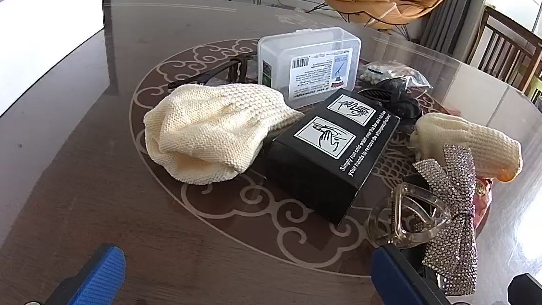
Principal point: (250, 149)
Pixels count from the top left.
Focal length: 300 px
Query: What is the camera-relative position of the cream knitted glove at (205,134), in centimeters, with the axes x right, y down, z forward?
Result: -2.1, -1.4, 15.7
